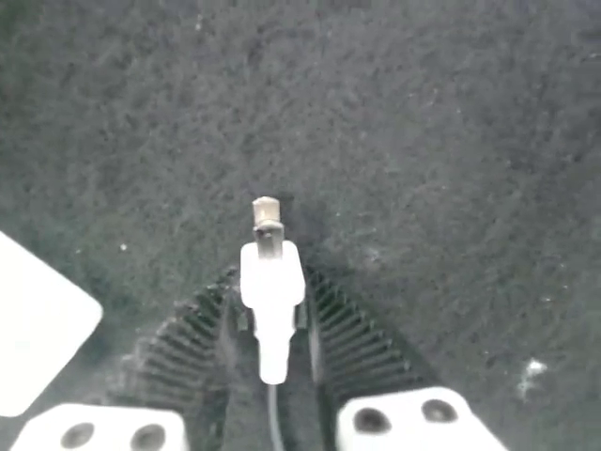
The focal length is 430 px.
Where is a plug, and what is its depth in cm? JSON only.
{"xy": [270, 283], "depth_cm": 10.8}
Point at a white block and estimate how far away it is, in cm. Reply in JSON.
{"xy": [38, 333], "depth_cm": 11.7}
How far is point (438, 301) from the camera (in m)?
0.13
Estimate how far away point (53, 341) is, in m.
0.12
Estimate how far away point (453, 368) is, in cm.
13.5
